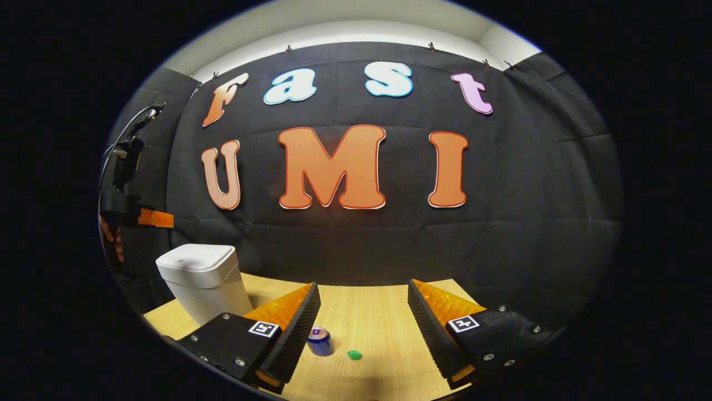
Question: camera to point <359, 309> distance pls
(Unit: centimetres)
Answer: 49.2 cm

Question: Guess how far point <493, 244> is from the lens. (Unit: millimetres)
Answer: 552 mm

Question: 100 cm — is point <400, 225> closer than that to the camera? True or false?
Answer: true

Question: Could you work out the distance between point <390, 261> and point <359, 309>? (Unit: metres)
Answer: 0.226 m

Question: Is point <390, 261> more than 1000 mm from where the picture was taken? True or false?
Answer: false

